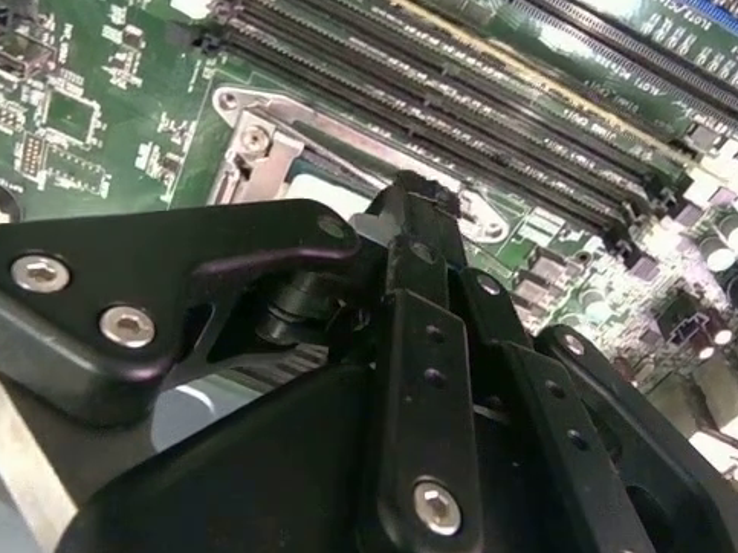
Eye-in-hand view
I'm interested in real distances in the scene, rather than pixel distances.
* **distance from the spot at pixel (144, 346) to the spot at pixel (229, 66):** 131 millimetres
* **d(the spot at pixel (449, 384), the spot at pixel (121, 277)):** 45 millimetres
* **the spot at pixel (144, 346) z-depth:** 69 millimetres
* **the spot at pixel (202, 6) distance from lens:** 152 millimetres
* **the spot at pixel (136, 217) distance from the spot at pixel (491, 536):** 63 millimetres
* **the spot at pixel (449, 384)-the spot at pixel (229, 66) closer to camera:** the spot at pixel (449, 384)
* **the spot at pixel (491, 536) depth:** 72 millimetres
